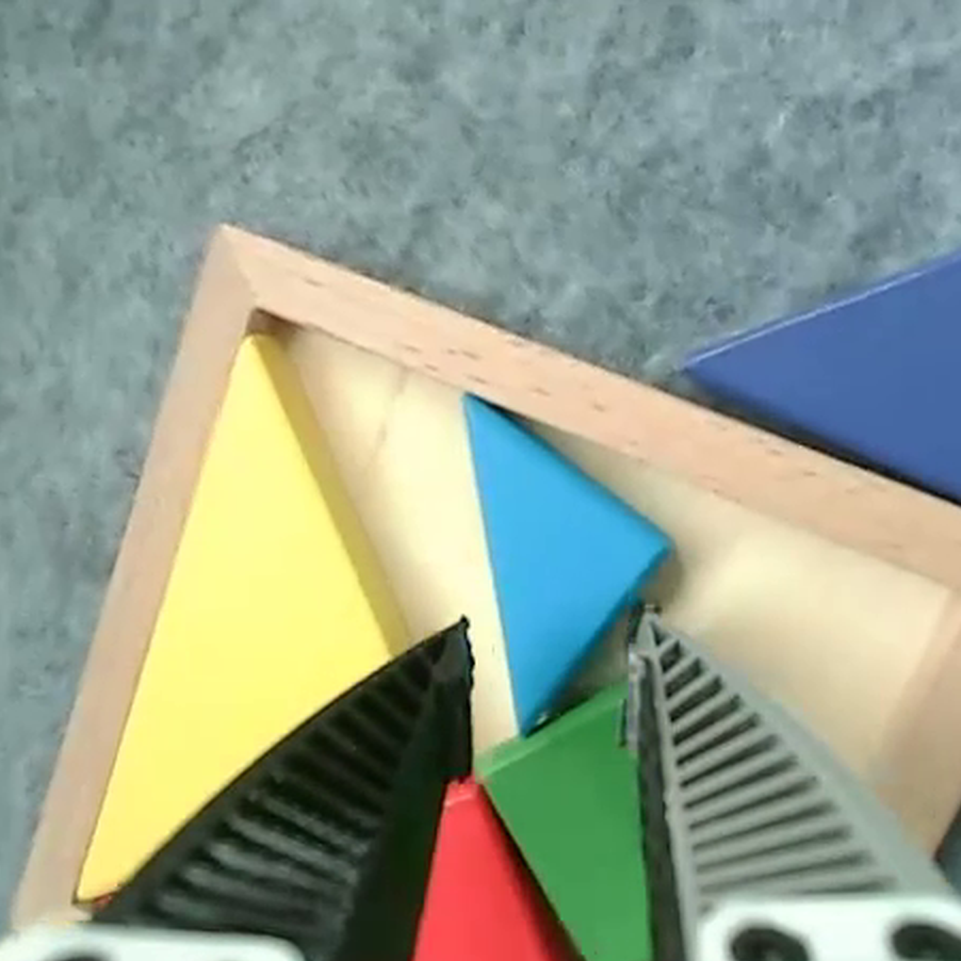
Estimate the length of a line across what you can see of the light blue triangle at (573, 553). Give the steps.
True span: about 2.3 cm
Opposite edges: (491, 567), (663, 538)
Span in the image = sqrt((663 - 491)^2 + (567 - 538)^2) = 174 px
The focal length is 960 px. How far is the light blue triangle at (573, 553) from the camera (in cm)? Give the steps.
Depth = focal length * true span / span in the image = 960 * 2.3 / 174 = 12.7 cm
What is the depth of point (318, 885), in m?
0.084
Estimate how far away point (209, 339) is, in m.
0.140
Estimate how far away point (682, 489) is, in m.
0.132
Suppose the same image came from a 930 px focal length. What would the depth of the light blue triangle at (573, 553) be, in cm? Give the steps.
Depth = focal length * true span / span in the image = 930 * 2.3 / 174 = 12.3 cm
